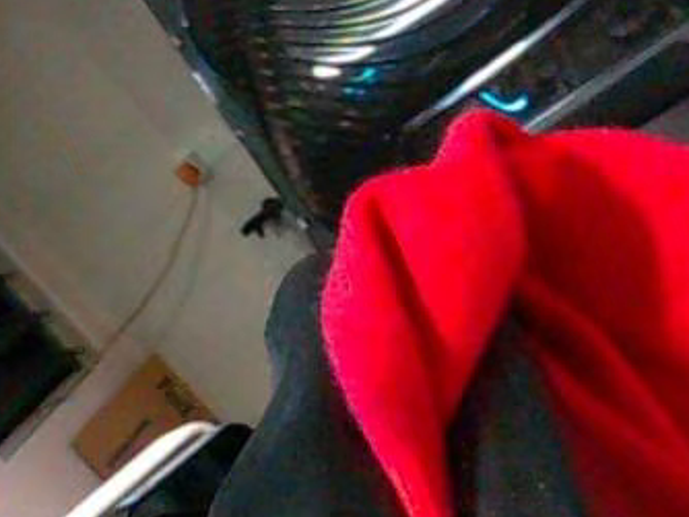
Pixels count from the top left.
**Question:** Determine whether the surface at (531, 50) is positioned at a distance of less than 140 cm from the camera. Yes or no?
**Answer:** Yes

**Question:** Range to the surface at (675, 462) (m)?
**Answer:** 0.080 m

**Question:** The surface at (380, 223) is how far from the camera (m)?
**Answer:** 0.073 m

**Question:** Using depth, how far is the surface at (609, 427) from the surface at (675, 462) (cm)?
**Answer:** 1.0 cm

